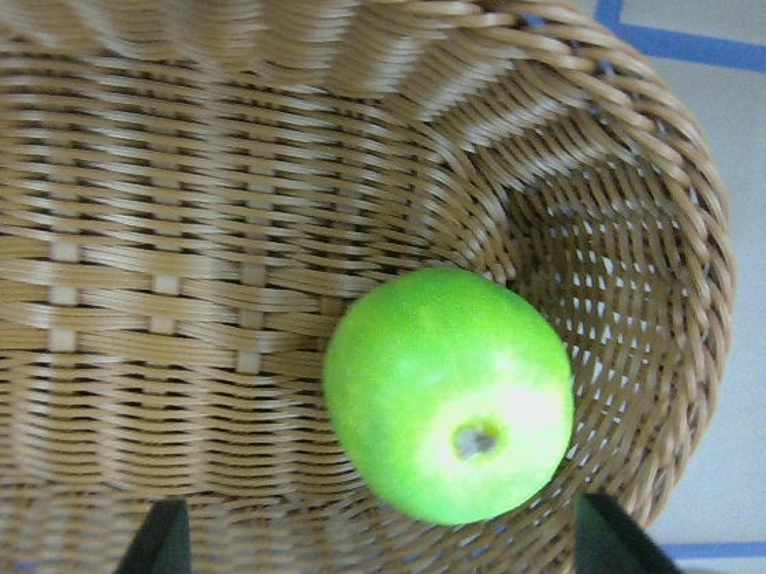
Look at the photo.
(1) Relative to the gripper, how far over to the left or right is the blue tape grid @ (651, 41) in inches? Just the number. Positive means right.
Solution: 4.4
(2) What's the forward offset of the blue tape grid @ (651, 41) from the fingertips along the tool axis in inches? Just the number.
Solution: 3.9
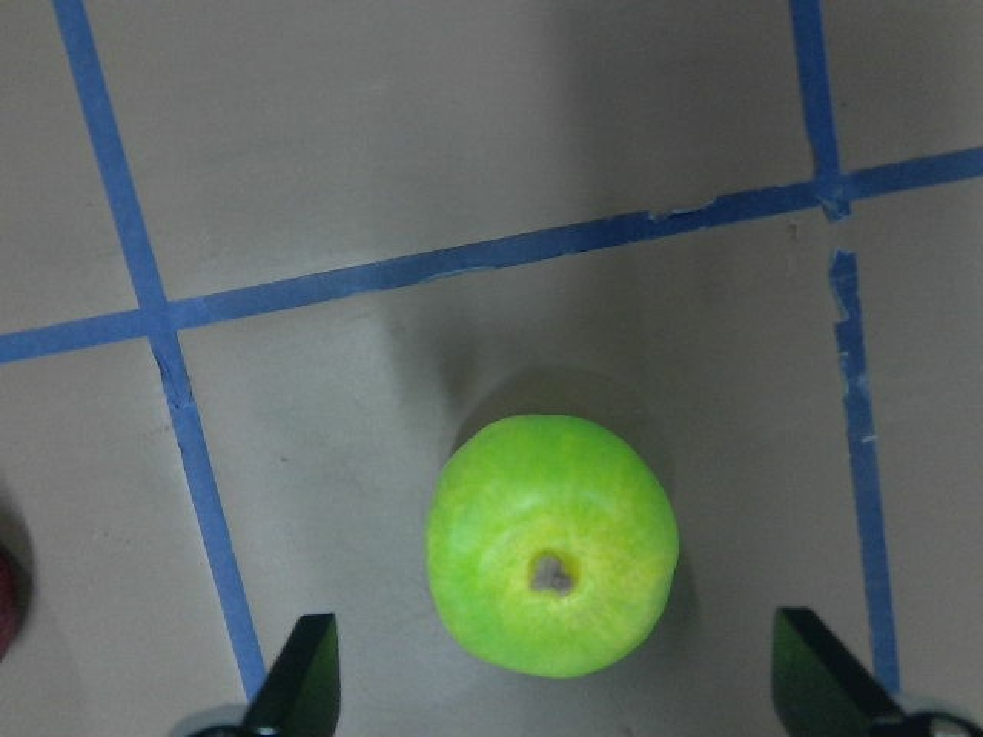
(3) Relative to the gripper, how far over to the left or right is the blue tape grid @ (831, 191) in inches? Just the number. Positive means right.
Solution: 4.0
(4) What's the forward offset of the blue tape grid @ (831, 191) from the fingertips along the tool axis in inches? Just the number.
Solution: 3.8
